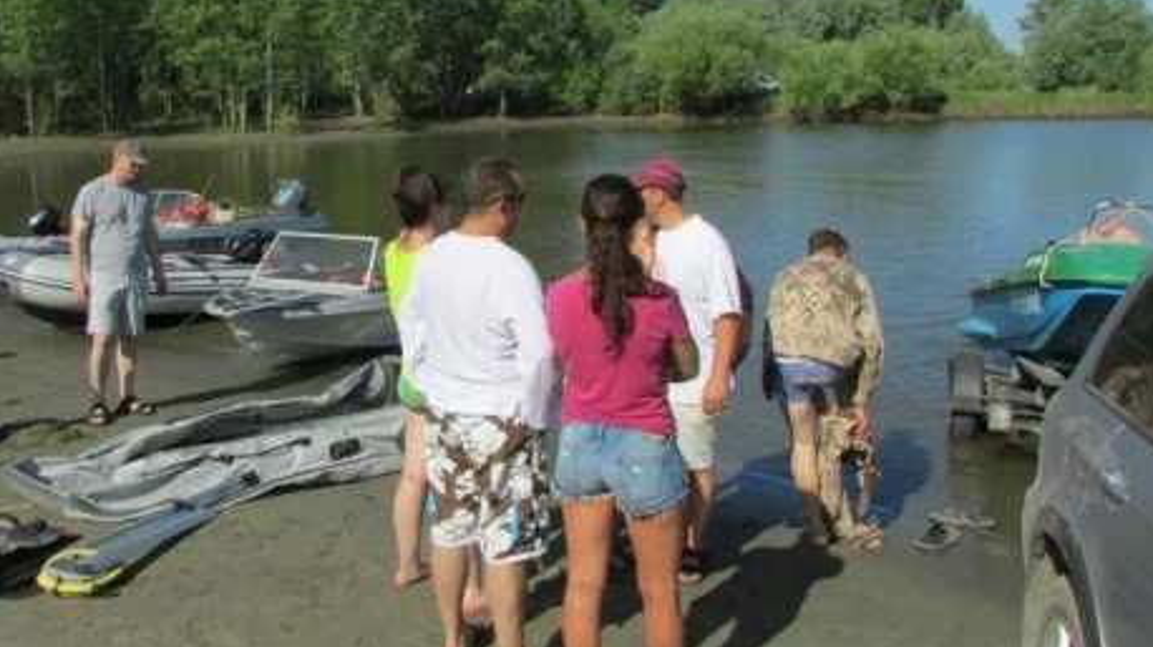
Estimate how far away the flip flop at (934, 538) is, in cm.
652.7
